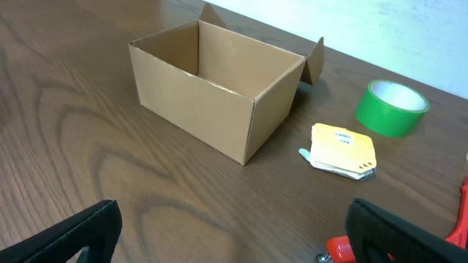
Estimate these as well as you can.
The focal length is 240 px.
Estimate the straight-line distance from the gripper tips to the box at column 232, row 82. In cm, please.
~33.9 cm
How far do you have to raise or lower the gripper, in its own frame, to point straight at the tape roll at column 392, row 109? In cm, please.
down by 4.1 cm
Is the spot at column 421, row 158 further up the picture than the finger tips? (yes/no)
yes
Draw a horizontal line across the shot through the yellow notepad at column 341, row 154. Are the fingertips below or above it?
below
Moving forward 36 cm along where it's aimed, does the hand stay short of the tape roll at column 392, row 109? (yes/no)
no
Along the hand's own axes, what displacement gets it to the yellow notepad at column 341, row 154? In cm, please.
right by 13.8 cm; down by 8.1 cm; forward by 19.0 cm
